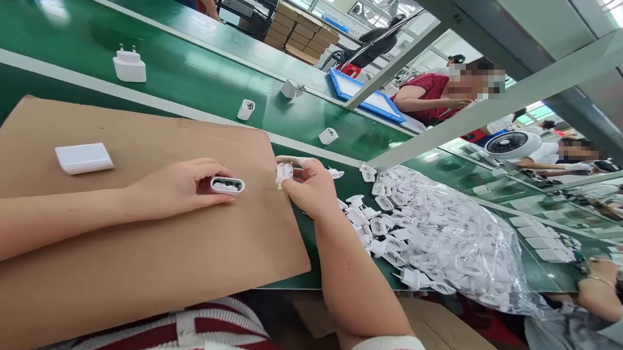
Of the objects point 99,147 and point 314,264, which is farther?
point 314,264

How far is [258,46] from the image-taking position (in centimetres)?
81.9

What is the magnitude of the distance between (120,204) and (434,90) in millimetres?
1607

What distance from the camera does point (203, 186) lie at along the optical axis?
0.280 m

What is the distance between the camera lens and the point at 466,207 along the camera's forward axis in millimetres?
619

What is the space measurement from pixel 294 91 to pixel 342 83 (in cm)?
44.0

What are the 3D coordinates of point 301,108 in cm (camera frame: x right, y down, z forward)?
(-4.0, -31.2, 67.7)

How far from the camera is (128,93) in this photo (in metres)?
0.306

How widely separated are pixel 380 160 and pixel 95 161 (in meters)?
0.613

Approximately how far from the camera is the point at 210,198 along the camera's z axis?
248 mm

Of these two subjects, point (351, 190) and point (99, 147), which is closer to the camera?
point (99, 147)

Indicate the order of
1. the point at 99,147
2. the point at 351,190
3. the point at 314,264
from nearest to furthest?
the point at 99,147 < the point at 314,264 < the point at 351,190

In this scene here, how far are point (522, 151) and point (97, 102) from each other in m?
2.264

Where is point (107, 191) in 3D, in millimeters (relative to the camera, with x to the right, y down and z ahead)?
(-204, 23, 169)

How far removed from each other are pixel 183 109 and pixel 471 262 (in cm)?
71.1

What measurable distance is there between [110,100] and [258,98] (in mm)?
350

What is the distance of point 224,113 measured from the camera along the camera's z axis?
1.485 ft

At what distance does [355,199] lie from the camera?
1.509ft

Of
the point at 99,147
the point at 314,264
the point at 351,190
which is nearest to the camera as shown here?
the point at 99,147

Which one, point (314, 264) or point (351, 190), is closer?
point (314, 264)

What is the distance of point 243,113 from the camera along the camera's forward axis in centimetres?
43.3

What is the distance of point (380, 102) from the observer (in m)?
1.239

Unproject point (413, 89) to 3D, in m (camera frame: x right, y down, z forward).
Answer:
(0.599, -0.677, 1.233)
